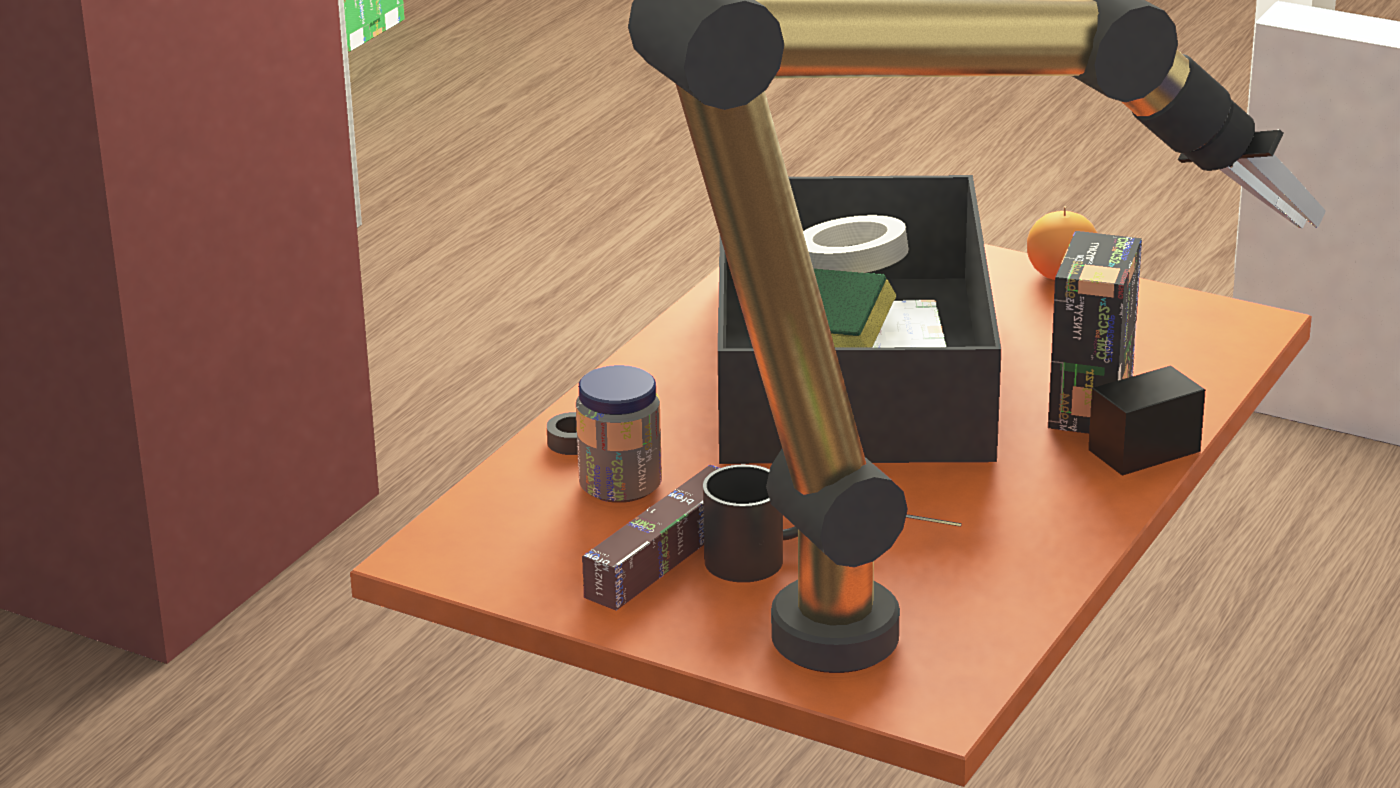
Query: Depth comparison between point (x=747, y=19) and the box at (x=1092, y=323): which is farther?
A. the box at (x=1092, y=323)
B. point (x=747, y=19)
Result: A. the box at (x=1092, y=323)
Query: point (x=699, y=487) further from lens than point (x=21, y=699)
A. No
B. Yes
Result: A. No
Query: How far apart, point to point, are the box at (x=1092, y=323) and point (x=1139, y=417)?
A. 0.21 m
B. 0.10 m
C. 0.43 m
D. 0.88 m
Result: B. 0.10 m
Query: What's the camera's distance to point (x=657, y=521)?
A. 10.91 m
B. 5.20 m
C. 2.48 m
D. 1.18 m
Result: C. 2.48 m
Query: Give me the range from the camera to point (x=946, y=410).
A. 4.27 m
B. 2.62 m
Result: B. 2.62 m
